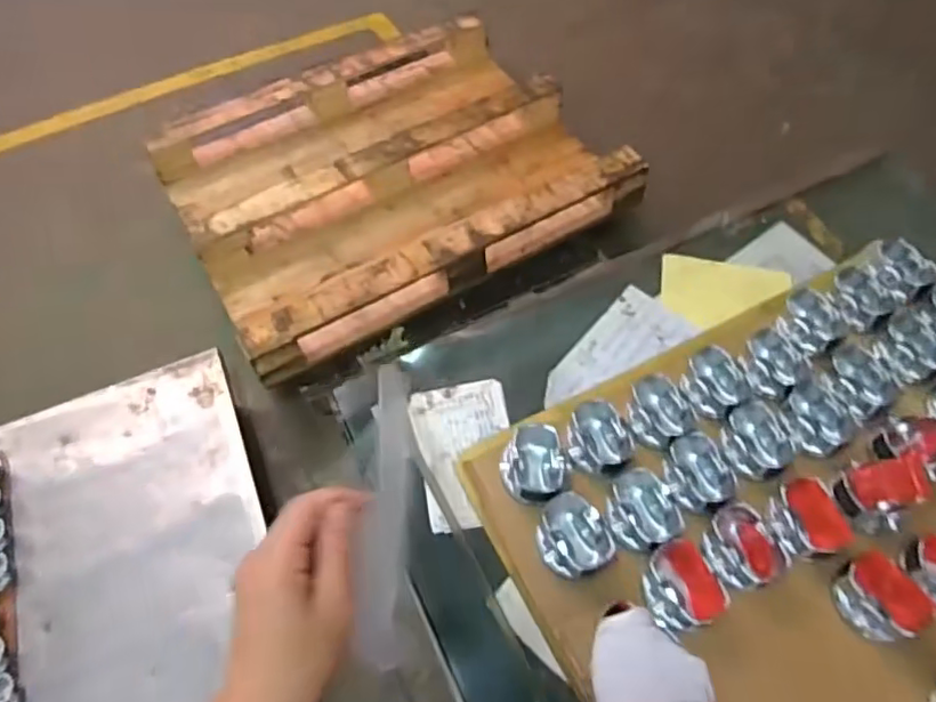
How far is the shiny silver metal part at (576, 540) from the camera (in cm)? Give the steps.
Edges: (552, 498), (591, 574)
Real size ≈ 8.0 cm
Size in pixels = √((591 - 552)² + (574 - 498)²) = 85 px
Focal length ≈ 670 px
Distance from the camera = focal length · real size / size in pixels = 670 · 8.0 / 85 = 63.1 cm
